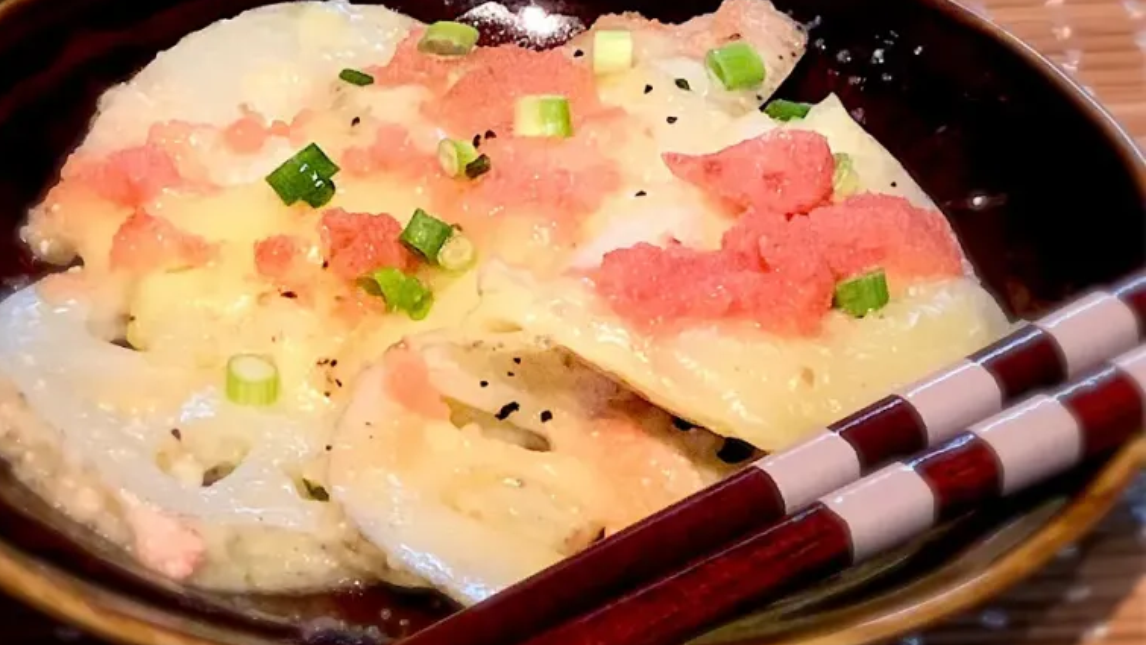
Determine the length of the pink fish roe topping located at (777, 266). (Unit: cm) Return JSON. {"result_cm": 3.9}
How far back from the lens is the pink fish roe topping located at (777, 266)? (Unit: cm) Return JSON. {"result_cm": 26.9}
